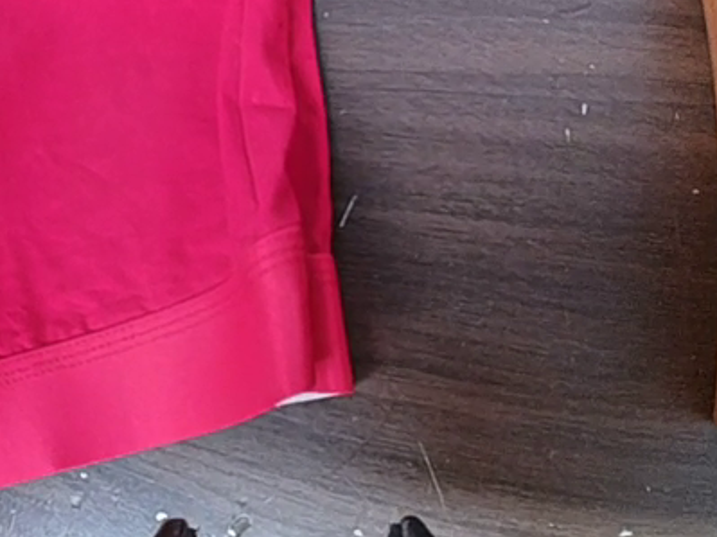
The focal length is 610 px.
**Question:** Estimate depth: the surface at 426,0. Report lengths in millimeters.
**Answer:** 165

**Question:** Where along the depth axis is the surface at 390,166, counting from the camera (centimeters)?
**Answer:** 16.1

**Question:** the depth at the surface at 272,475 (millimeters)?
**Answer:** 156

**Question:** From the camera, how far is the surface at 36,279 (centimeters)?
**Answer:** 16.0

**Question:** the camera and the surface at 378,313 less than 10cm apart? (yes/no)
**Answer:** no

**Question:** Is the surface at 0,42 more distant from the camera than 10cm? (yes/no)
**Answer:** yes

